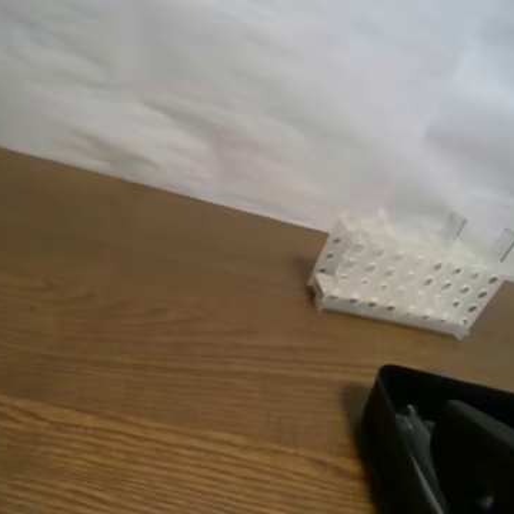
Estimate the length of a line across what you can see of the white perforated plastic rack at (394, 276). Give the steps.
Physical span ≈ 18.8 cm
Opposite edges: (323, 248), (499, 284)
Span in pixels = sqrt((499 - 323)^2 + (284 - 248)^2) = 180 px
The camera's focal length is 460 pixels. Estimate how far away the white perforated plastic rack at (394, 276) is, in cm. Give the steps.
Depth = focal length * physical span / span in pixels = 460 * 18.8 / 180 = 48.0 cm
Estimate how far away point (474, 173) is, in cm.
62.3
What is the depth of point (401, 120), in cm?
58.7
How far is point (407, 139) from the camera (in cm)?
59.9
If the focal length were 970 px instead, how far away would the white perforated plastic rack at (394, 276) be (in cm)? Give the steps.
Depth = focal length * physical span / span in pixels = 970 * 18.8 / 180 = 101.3 cm
